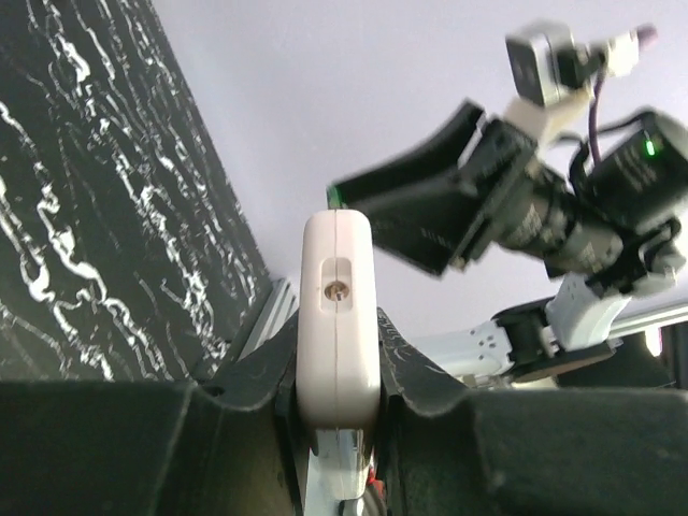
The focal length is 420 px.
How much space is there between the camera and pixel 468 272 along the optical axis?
2.717 ft

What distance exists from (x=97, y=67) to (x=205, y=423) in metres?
0.510

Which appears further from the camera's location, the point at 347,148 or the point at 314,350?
the point at 347,148

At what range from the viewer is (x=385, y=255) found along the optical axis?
81.8 centimetres

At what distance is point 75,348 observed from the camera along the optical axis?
30.3 cm

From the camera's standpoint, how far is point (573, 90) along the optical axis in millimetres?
249

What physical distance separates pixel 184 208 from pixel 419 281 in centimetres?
48.2

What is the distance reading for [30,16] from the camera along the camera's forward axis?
36.0cm

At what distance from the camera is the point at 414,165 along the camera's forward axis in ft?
0.984

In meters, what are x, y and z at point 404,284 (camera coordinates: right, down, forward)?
(0.118, 0.045, 0.841)

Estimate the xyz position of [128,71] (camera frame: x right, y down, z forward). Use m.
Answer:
(-0.257, -0.225, 0.490)

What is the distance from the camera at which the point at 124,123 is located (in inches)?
17.66

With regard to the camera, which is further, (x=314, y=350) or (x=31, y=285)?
(x=31, y=285)

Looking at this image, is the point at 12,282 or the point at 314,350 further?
the point at 12,282

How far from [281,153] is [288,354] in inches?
27.16

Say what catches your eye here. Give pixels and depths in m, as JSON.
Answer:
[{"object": "remote", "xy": [339, 312], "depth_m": 0.086}]

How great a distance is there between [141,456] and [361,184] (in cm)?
28.3

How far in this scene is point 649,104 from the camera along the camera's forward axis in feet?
2.265
